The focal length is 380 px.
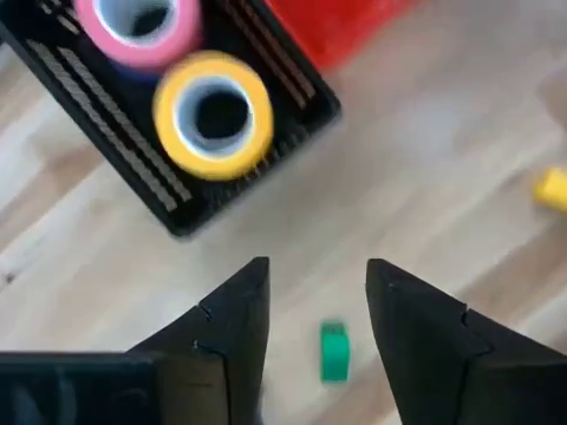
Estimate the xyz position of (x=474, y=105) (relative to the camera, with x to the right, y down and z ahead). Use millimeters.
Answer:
(125, -70, 250)

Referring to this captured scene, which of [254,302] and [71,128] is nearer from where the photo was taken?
[254,302]

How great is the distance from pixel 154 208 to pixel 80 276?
105mm

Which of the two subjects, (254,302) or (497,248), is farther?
(497,248)

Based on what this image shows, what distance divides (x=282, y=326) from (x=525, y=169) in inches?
7.74

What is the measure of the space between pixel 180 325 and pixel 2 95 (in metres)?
0.264

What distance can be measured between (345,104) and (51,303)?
0.246m

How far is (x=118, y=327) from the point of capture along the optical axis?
27.0 centimetres

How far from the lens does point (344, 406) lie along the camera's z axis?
277 millimetres

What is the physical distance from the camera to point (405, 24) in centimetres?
24.4

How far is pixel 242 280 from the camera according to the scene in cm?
8.9

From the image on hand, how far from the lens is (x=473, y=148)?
254 millimetres

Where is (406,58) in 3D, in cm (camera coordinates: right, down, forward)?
(8.0, -9.9, 24.6)

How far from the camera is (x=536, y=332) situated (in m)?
0.269

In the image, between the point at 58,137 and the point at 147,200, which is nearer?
the point at 147,200

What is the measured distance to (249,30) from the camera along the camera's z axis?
218 millimetres

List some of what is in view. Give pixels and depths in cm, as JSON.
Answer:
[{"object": "pink tape roll", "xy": [137, 24], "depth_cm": 23.3}, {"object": "small green stapler", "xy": [334, 352], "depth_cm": 25.0}, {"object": "black basket", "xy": [156, 188], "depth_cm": 21.3}, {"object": "yellow tape roll", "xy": [214, 115], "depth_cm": 23.0}]

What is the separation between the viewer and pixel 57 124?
25.1cm
